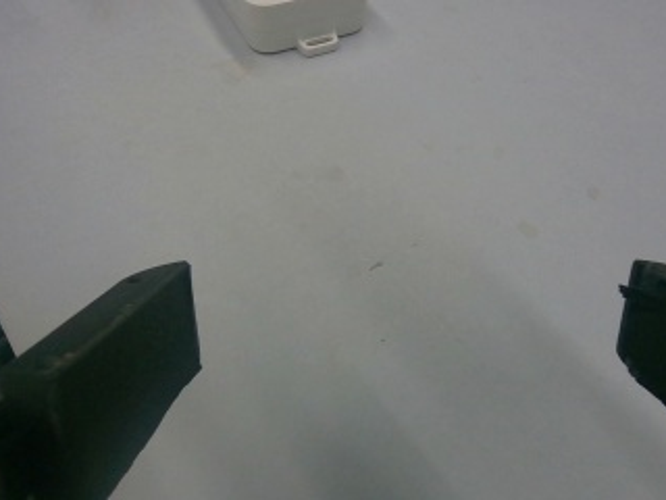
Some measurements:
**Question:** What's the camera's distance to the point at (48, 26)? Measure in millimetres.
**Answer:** ~252 millimetres.

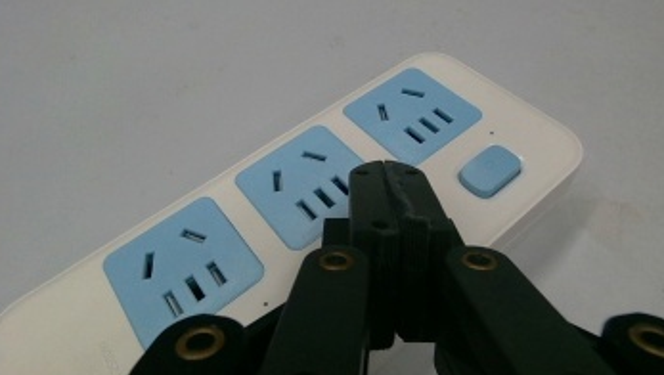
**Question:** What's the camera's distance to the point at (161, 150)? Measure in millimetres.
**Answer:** ~180 millimetres.

